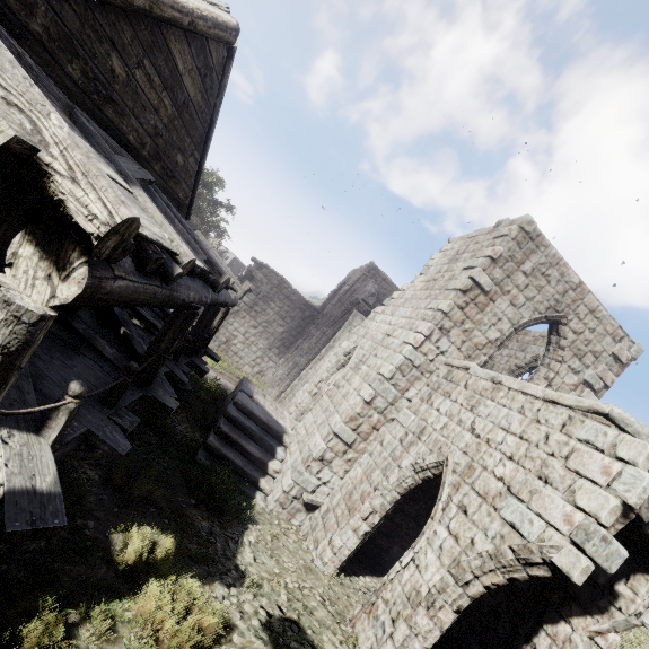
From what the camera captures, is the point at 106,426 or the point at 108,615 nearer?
the point at 108,615

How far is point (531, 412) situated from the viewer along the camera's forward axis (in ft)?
21.7

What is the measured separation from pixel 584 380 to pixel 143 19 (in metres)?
13.5

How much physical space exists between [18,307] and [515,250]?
1114 centimetres

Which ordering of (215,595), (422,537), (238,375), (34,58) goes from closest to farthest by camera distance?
(34,58) < (215,595) < (422,537) < (238,375)

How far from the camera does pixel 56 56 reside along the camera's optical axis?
437 cm

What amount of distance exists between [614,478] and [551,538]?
46.5 inches

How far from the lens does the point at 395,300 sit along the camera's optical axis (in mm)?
14415

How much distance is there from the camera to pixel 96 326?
26.2 feet

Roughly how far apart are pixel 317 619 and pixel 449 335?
7344 millimetres

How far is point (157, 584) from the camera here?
4.27m

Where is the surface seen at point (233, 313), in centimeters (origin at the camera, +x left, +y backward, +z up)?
(587, -2336, 67)

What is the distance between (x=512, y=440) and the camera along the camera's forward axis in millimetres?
6479

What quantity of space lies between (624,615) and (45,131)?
33.5ft

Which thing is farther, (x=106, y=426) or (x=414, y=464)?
(x=414, y=464)

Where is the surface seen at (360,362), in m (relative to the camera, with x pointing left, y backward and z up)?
(-1.25, -12.36, -1.35)

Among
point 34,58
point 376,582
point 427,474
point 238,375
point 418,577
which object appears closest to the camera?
point 34,58

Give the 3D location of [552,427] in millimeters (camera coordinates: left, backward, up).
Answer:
(-3887, -6050, -1761)

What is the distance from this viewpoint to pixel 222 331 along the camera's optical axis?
2332cm

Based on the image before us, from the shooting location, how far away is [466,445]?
730cm

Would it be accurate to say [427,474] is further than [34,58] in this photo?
Yes

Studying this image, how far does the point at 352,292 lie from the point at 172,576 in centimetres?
1925

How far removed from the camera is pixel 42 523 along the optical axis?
3225mm
